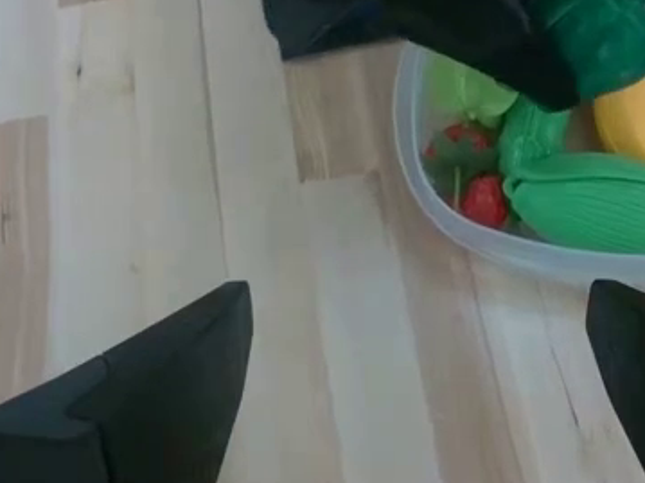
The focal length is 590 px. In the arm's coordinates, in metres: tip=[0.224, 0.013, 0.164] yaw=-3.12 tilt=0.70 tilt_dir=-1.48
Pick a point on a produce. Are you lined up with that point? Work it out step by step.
Produce: at (593, 200)
Where the gripper would land if lowered straight down: (409, 366)
Offset right in the image ≈ 0.078 m
Offset up in the image ≈ 0.065 m
Image right, in the arm's axes = (cos(yaw), sin(yaw)) = (cos(-3.12), sin(-3.12)) = (-1.000, -0.022)
Image up, in the arm's axes = (-sin(yaw), cos(yaw)) = (0.022, -1.000)
Move = offset right · image right + offset up · image up = 0.078 · (-1.000, -0.022) + 0.065 · (0.022, -1.000) = (-0.077, -0.067) m
New position = tip + move = (0.224, 0.013) + (-0.077, -0.067) = (0.147, -0.054) m
Length of the move = √((-0.077)² + (-0.067)²) = 0.102 m
Lined up (within 0.02 m)? 0.102 ≥ 0.02, so no
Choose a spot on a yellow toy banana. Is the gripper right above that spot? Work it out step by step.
Yellow toy banana: at (635, 119)
Where the gripper would land if lowered straight down: (409, 366)
Offset right in the image ≈ 0.110 m
Offset up in the image ≈ 0.114 m
Image right, in the arm's axes = (cos(yaw), sin(yaw)) = (cos(-3.12), sin(-3.12)) = (-1.000, -0.022)
Image up, in the arm's axes = (-sin(yaw), cos(yaw)) = (0.022, -1.000)
Move = offset right · image right + offset up · image up = 0.110 · (-1.000, -0.022) + 0.114 · (0.022, -1.000) = (-0.107, -0.116) m
New position = tip + move = (0.224, 0.013) + (-0.107, -0.116) = (0.117, -0.103) m
Length of the move = √((-0.107)² + (-0.116)²) = 0.158 m
Lined up (within 0.02 m)? 0.158 ≥ 0.02, so no
